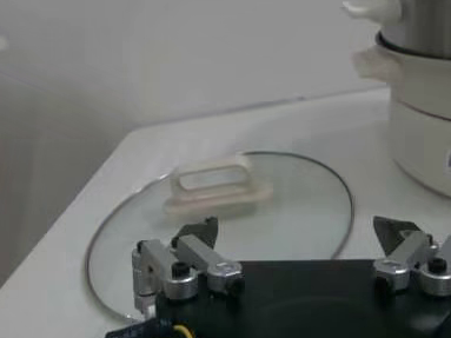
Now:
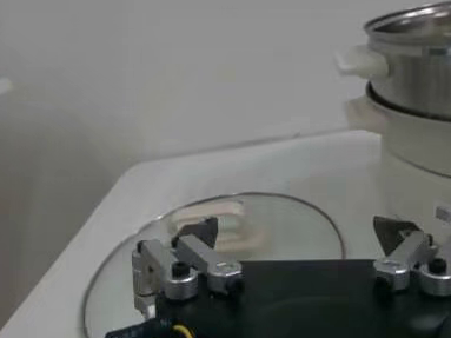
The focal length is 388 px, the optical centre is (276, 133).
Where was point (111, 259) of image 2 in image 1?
[112, 219]
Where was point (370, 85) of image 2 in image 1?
[380, 35]
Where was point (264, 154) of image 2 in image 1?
[267, 118]
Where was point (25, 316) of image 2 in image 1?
[27, 271]
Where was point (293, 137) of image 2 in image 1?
[297, 101]
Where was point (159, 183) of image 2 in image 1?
[161, 146]
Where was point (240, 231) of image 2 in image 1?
[246, 185]
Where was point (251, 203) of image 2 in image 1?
[255, 162]
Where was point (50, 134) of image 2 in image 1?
[47, 100]
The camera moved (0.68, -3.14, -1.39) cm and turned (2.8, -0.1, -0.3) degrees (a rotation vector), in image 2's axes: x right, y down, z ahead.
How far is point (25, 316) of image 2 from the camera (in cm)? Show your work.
In image 1: (27, 271)
Lens distortion: small
With the camera's turn undone = (27, 271) rotated by (-2.8, 0.1, 0.3) degrees = (23, 291)
Shift in y = 291 - 316 = -25 px
Pixels from centre = 291 - 133 = 158 px
Depth = (focal length * move down - pixels from centre * move ahead) / shift = (388 * (-3.14) - 158 * (-1.39)) / (-25) = (-1218.32 - (-219.62)) / (-25) = -998.7 / (-25) = 39.9 cm
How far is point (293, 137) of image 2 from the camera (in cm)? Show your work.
In image 1: (297, 101)
Lens distortion: small
With the camera's turn undone = (297, 101) rotated by (-2.8, 0.1, 0.3) degrees = (298, 120)
Shift in y = 120 - 137 = -17 px
Pixels from centre = 120 - 133 = -13 px
Depth = (focal length * move down - pixels from centre * move ahead) / shift = (388 * (-3.14) - (-13) * (-1.39)) / (-17) = (-1218.32 - 18.07) / (-17) = -1236.39 / (-17) = 72.7 cm
